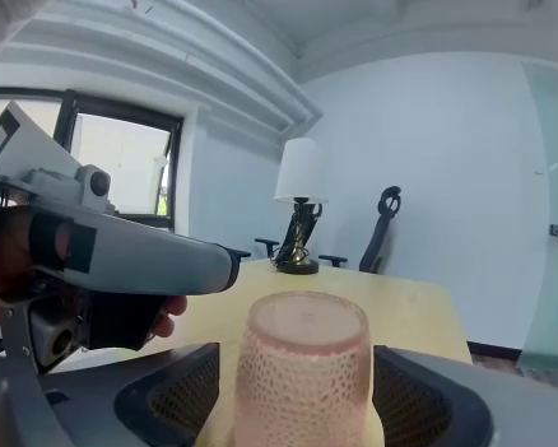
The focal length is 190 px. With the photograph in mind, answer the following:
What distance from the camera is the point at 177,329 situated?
0.203 metres

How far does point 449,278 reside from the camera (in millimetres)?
1048

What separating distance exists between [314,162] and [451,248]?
1280 mm

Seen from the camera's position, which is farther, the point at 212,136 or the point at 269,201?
the point at 269,201

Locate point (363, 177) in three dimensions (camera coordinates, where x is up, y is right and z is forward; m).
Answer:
(0.395, 0.694, 1.518)

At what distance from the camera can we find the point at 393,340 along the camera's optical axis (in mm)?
188

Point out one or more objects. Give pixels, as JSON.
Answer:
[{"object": "cup", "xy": [301, 375]}]

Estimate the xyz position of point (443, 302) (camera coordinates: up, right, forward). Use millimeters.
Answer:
(-149, 334, 291)

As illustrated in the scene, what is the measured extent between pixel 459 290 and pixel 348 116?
66.87 inches

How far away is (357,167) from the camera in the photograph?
1558 mm

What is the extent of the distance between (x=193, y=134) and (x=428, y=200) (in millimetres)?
1795

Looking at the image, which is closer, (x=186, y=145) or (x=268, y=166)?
(x=186, y=145)

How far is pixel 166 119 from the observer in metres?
1.422

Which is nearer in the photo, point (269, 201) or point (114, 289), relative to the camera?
point (114, 289)

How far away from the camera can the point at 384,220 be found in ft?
3.441

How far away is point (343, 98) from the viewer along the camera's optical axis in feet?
5.463

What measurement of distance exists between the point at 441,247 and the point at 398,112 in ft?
3.679

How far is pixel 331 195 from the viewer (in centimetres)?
169.3
